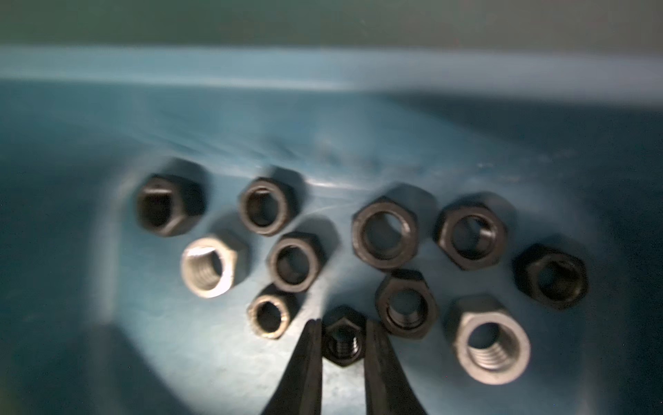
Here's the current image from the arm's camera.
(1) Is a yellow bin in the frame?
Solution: no
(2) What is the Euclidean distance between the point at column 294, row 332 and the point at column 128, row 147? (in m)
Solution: 0.101 metres
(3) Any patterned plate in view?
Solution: no
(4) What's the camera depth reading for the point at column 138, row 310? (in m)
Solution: 0.117 metres
